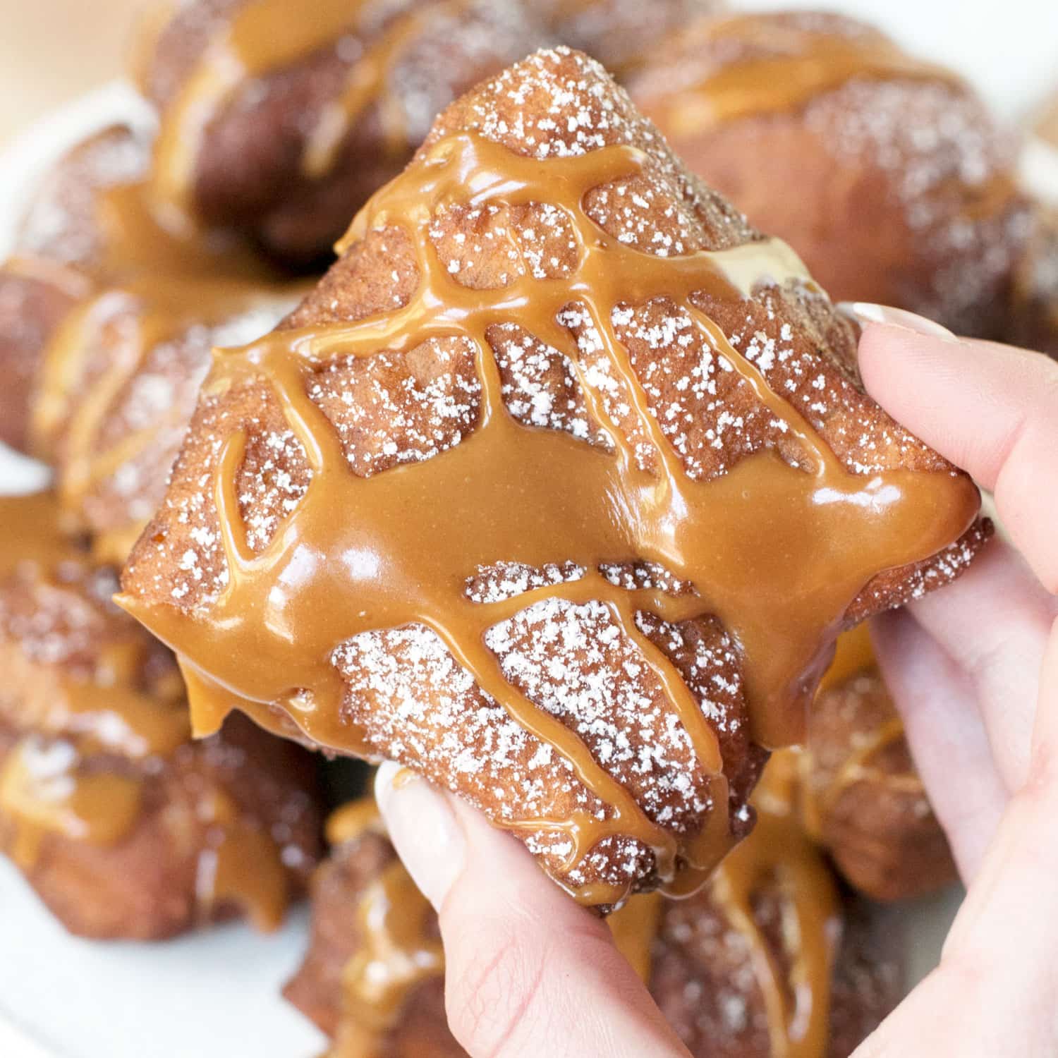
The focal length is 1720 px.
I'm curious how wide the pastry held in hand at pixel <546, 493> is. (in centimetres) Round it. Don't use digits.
seven centimetres
